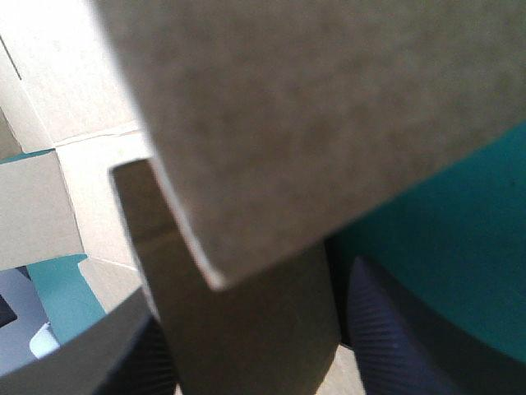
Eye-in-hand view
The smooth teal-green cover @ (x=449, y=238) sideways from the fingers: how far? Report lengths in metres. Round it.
0.06 m right, more or less.

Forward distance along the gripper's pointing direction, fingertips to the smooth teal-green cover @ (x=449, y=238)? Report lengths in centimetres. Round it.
Roughly 1 cm ahead of the tips.

